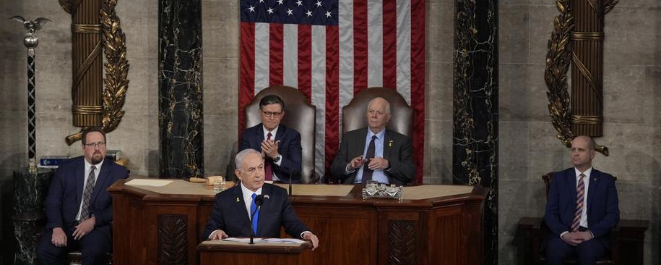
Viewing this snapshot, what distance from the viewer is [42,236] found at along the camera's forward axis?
16665mm

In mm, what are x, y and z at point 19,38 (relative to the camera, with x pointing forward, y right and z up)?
(20163, -3302, 1002)

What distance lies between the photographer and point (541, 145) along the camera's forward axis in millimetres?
19506

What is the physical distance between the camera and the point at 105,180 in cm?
1696

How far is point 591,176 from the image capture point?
55.1 ft

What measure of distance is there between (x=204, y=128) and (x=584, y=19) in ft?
14.5

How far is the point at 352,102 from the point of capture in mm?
19626

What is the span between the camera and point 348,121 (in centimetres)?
1958

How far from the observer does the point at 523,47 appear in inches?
764

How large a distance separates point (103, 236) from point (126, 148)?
13.4 feet

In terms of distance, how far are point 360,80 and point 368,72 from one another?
0.40ft

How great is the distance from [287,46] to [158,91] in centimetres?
152

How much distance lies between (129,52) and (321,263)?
628cm

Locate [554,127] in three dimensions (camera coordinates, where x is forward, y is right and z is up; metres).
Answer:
(19.33, 2.28, 0.05)

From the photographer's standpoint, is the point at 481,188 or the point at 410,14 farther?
the point at 410,14

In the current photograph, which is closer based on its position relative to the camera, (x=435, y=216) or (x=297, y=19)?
(x=435, y=216)

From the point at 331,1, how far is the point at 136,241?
5506mm

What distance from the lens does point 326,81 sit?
66.5 feet

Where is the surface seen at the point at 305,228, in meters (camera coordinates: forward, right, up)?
(12.87, -0.17, -0.65)

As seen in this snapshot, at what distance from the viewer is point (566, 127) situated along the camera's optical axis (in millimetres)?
19179

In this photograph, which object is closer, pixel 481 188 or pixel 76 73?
pixel 481 188
